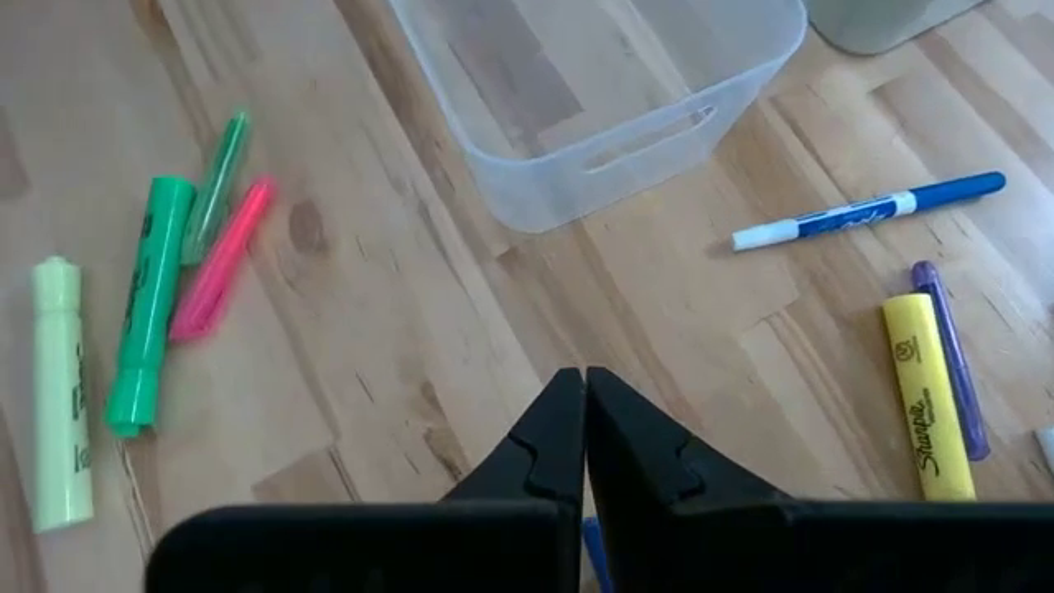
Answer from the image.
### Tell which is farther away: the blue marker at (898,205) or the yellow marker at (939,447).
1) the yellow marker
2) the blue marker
2)

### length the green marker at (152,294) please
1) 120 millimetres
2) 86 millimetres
1)

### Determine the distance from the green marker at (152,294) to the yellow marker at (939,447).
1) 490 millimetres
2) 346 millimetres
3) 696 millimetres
2)

